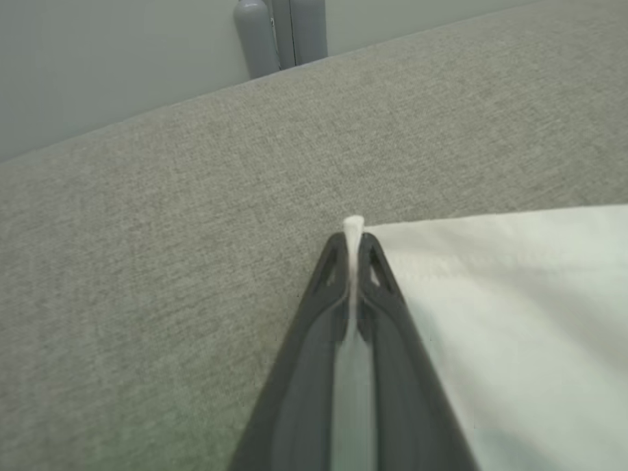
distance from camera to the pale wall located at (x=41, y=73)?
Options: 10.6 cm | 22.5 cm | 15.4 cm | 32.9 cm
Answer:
32.9 cm
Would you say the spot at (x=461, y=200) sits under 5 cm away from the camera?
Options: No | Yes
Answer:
No
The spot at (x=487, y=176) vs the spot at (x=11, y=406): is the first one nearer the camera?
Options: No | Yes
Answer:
No
